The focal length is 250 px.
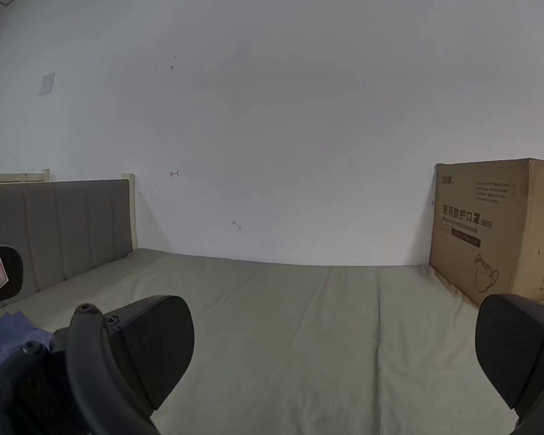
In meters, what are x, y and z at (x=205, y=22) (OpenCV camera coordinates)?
(-0.416, -0.976, 1.050)

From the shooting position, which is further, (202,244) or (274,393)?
(202,244)

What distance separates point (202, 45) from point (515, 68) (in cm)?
170.7

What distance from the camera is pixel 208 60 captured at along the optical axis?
42.65 inches

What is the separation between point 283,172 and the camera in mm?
1113

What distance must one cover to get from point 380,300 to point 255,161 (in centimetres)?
77.3

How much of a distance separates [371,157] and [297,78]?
1.623 feet

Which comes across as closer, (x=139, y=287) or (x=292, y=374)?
(x=292, y=374)

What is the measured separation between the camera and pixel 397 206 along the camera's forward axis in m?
1.048

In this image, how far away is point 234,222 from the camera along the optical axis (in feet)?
3.920

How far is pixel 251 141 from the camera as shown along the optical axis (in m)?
1.114

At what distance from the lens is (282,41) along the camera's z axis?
3.282 feet

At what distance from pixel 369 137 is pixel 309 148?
27.4cm

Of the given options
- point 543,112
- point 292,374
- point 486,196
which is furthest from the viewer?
point 543,112

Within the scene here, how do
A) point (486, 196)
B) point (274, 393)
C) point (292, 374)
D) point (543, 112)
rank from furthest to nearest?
1. point (543, 112)
2. point (486, 196)
3. point (292, 374)
4. point (274, 393)

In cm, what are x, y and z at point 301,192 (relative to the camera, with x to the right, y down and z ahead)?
(12.9, -11.0, 111.4)

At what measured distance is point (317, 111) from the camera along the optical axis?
1034 mm

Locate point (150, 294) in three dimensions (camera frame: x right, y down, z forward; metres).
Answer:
(-0.423, 0.267, 0.805)

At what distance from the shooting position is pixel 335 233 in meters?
1.118

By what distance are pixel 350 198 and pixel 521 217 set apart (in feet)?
2.335

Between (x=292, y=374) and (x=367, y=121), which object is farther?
(x=367, y=121)

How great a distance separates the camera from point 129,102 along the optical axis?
47.24 inches

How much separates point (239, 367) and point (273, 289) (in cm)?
41.1
